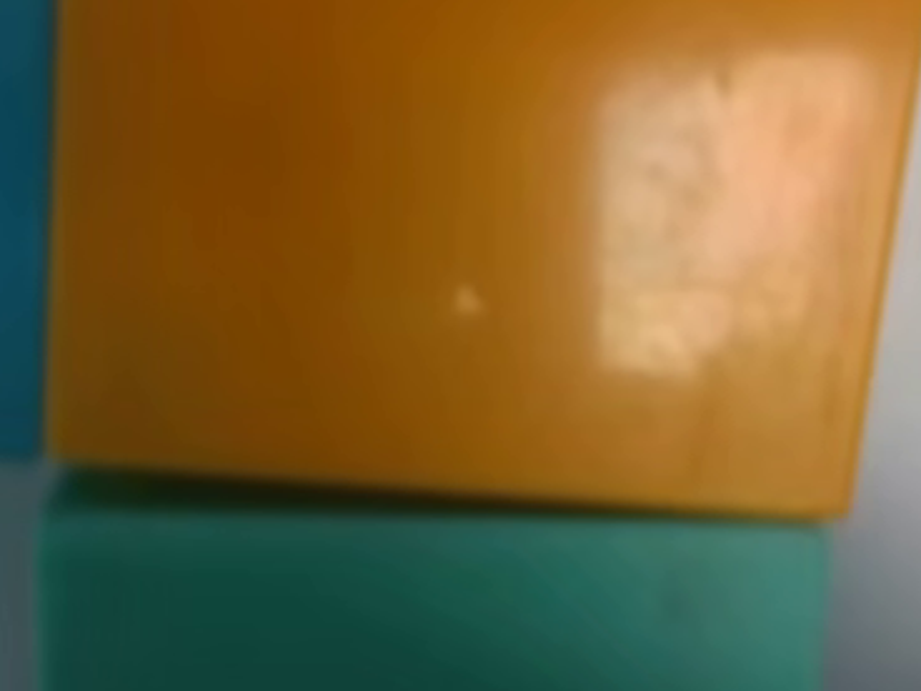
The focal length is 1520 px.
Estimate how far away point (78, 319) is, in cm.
7.3
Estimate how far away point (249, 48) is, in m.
0.07
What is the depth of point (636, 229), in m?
0.07
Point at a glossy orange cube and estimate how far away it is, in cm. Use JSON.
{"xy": [489, 61], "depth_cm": 7.1}
